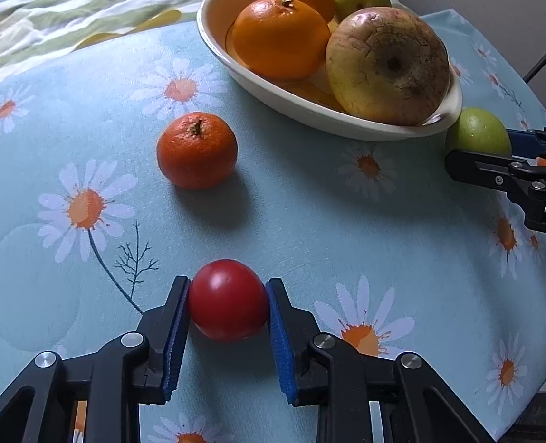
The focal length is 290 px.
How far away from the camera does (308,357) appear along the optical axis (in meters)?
0.078

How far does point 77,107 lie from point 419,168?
233 mm

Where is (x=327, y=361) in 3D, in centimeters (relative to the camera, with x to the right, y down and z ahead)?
(1.6, 3.9, 7.4)

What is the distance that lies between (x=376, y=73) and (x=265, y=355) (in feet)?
0.467

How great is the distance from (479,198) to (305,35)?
167 mm

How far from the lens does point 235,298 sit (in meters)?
0.102

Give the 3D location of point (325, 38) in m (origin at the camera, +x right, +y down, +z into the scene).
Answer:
(0.035, -0.106, 0.147)

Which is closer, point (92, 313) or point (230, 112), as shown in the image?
point (92, 313)

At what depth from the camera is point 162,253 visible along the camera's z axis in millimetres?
130

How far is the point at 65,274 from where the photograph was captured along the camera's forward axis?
11.6 centimetres

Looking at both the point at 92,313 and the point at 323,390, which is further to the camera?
the point at 92,313

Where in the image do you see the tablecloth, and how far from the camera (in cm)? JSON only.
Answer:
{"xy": [326, 230], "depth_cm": 14.9}

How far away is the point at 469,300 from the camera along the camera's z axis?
0.148 meters

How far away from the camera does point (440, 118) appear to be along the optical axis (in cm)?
15.3

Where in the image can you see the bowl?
[216,39]

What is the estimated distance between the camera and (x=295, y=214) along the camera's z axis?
5.86 inches

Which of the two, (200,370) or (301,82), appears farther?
(301,82)

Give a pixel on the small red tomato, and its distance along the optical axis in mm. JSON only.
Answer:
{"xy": [228, 299], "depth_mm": 101}

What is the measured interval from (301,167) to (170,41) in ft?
0.485

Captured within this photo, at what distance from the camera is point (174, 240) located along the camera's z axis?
0.437 ft
